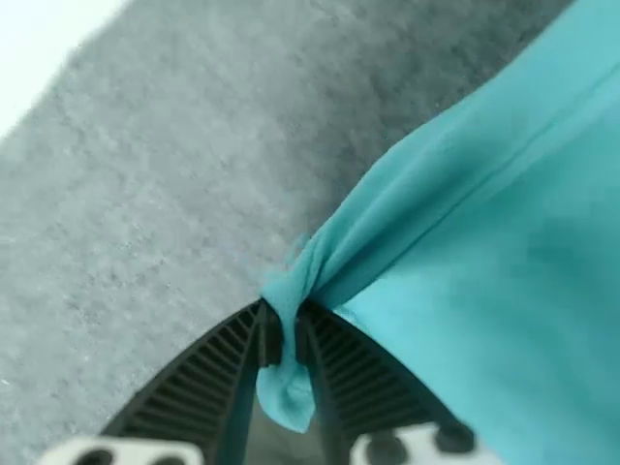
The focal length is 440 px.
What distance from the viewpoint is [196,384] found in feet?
0.319

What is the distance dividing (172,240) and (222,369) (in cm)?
17.3

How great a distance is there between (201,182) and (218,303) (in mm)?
73

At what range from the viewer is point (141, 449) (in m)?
0.074

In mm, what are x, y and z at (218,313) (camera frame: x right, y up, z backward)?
(-50, -51, -265)

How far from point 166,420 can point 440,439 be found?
2.03 inches

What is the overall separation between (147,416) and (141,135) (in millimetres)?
203

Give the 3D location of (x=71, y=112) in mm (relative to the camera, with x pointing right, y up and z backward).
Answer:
(-137, 69, -263)

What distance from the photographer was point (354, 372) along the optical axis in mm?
98

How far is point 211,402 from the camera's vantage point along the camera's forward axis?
0.304 ft

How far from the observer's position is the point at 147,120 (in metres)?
0.255

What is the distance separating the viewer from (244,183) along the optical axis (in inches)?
9.87

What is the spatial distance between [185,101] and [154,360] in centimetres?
16.0

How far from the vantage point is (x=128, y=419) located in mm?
86

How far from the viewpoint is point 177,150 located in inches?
10.02

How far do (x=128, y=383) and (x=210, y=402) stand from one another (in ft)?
0.723

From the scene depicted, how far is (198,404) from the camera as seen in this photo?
92 millimetres

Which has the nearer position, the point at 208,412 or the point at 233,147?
the point at 208,412

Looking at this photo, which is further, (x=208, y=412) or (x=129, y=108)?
(x=129, y=108)

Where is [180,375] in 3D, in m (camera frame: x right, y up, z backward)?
(-0.027, -0.033, -0.099)
